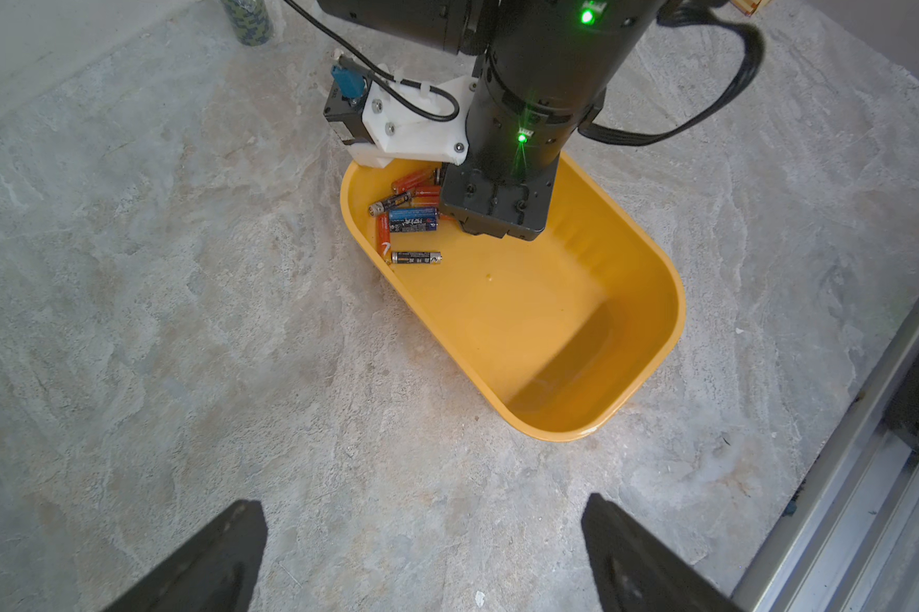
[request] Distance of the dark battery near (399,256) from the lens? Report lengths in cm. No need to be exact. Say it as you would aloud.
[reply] Thirty centimetres.
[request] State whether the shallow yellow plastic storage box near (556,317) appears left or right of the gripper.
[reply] Right.
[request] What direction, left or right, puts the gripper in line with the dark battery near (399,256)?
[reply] Left.
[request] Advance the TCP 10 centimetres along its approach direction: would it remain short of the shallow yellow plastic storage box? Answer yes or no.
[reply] Yes.
